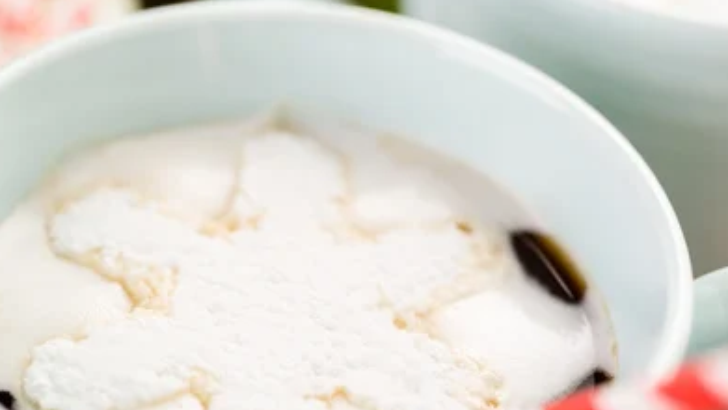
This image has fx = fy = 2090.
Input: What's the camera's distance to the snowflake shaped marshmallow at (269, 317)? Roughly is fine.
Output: roughly 25 cm
